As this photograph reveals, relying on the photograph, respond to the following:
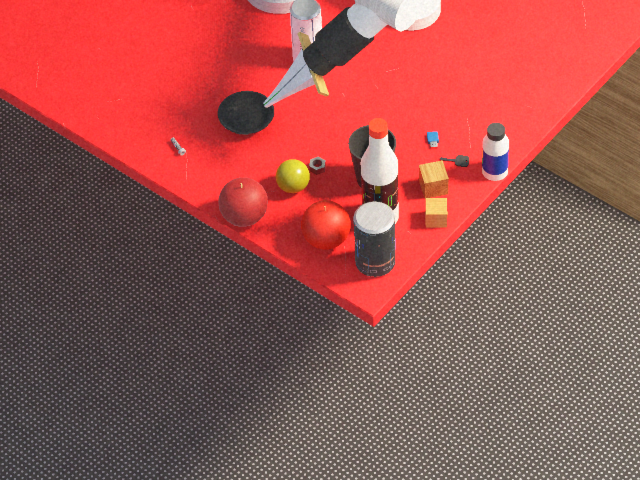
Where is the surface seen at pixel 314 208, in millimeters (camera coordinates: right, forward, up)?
(-9, 4222, 51)

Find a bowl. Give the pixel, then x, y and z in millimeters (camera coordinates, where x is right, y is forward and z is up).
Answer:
(245, 112), at (-128, 4444, 219)

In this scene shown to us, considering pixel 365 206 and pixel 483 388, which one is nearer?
pixel 365 206

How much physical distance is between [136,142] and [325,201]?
1.262ft

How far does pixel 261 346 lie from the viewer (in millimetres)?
5108

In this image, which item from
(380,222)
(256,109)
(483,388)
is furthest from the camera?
(483,388)

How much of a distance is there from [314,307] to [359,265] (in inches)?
37.72

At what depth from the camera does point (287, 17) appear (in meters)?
4.584

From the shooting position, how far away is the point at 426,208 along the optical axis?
13.977 feet

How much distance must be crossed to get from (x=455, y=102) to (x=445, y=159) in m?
0.131

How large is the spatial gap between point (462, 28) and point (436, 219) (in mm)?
449

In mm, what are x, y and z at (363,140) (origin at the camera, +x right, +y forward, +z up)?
(72, 4316, 166)

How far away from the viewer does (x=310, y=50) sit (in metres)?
4.247

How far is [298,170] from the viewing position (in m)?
4.296

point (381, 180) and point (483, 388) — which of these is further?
point (483, 388)

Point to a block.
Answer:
[436, 212]

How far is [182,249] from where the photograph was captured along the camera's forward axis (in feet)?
17.272

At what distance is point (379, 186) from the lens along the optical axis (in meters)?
4.192

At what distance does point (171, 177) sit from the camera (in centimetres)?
436.6
